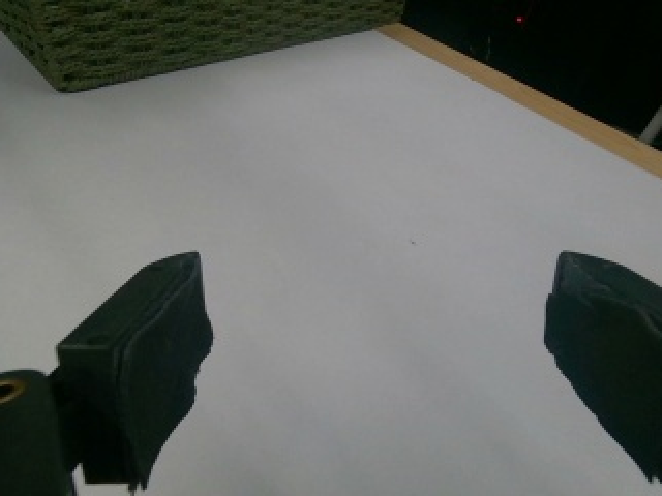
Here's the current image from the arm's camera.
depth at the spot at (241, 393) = 0.185 m
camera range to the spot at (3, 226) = 0.231 m
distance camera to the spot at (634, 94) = 1.406 m
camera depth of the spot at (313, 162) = 0.305 m
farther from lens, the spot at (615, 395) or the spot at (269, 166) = the spot at (269, 166)
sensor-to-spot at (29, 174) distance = 0.260 m
